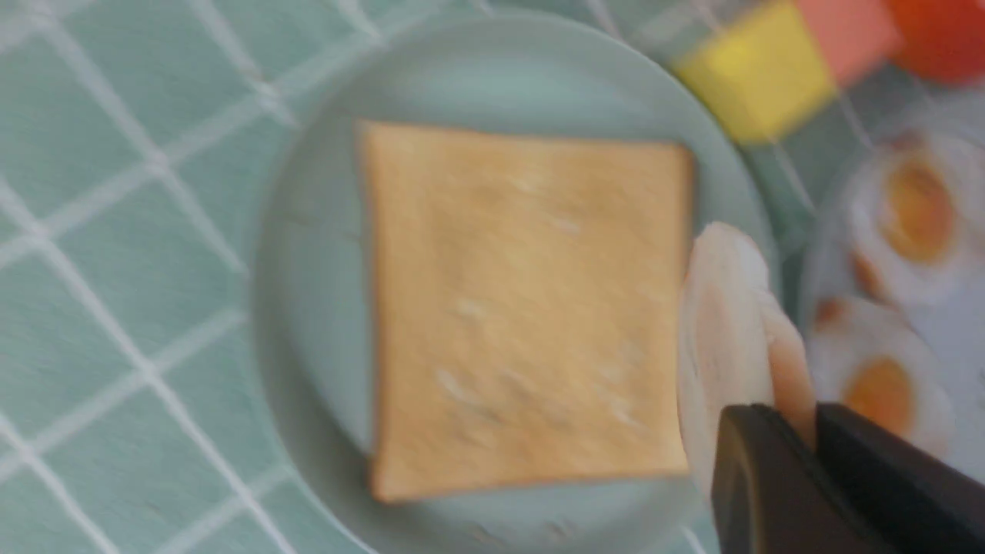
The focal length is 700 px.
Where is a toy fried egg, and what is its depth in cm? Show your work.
Position in the image: (918, 185)
Edges: (916, 133), (916, 305)
Size in pixels = 305 − 133 = 172 px
Real size ≈ 7.6 cm
Distance = focal length × real size ÷ size in pixels = 700 × 7.6 ÷ 172 = 30.9 cm
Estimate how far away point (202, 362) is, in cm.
22.4
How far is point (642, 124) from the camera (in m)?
0.258
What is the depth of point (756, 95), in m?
0.250
